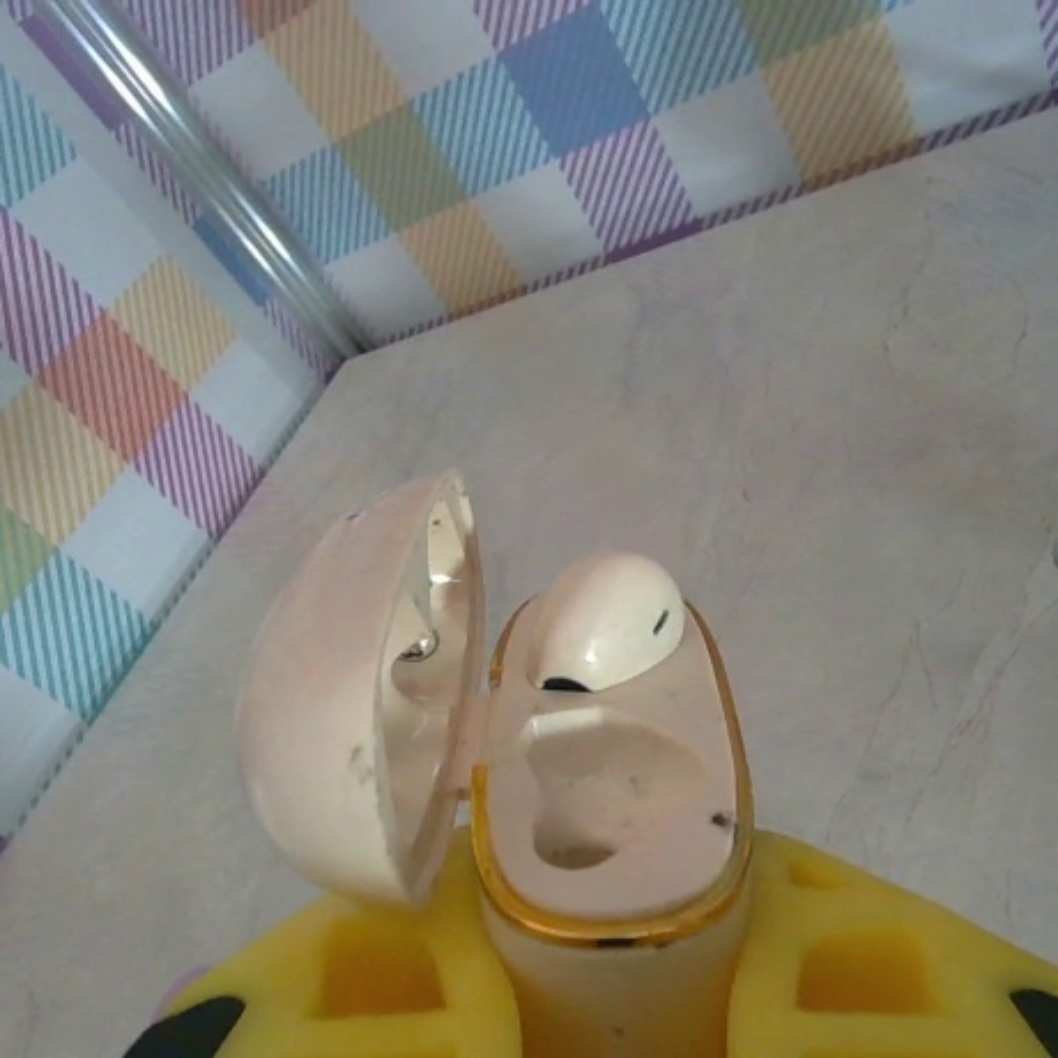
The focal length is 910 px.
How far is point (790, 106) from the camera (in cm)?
65.0
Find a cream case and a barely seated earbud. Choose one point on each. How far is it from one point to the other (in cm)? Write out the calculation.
Cream case: at (596, 760), depth ≈ 7.9 cm
Barely seated earbud: at (612, 619), depth ≈ 8.5 cm
Gap in the image plane ≈ 1.2 cm
Depth gap = 8.5 − 7.9 = 0.6 cm
Distance = √(gap in the image plane² + depth gap²) = √(1.2² + 0.6²) = 1.3 cm
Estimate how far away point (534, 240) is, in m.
0.78
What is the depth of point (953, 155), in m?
0.57
